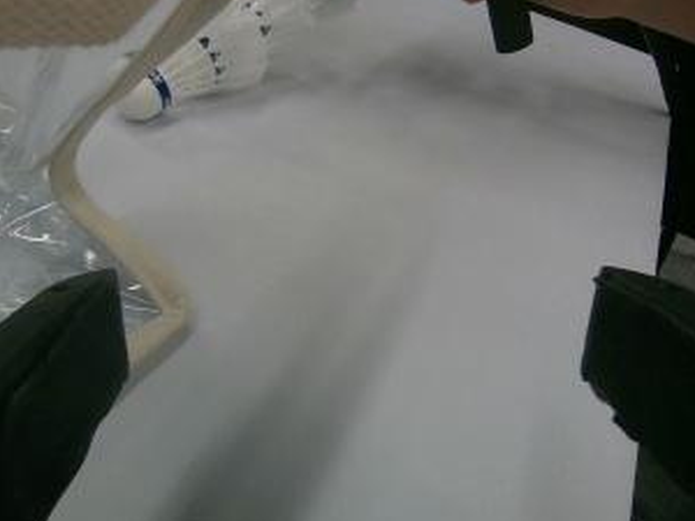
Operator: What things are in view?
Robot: In view are a white shuttlecock with blue markings, a clear plastic item with beige trim, a white surface, dark gripper jaws, a black object at the top right and part of someone's skin.
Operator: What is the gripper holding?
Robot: The gripper isn't holding anything; its dark jaws are open.
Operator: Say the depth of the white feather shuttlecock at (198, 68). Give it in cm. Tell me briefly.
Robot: 25.6 centimetres or so.
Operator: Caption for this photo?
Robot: A robot gripper hovers over a white surface with a shuttlecock and a clear plastic bag with beige trim.
